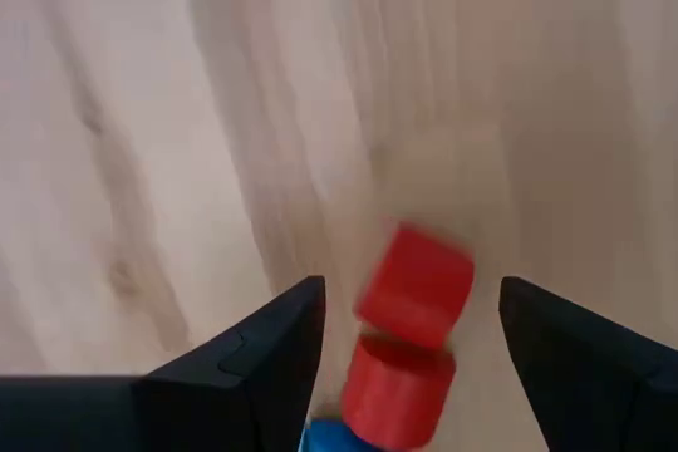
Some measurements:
Moving straight along its axis, the tool tip reaches the level of the red cube at (416, 284) after 2.4 centimeters.
The camera is separated from the red cylinder at (397, 391) by 13.7 centimeters.
The lateral move that lines the hand up with the red cylinder at (397, 391) is 0.3 centimeters to the left.
Lining my fingers up with the red cube at (416, 284) takes a sideways move of 0.3 centimeters to the right.
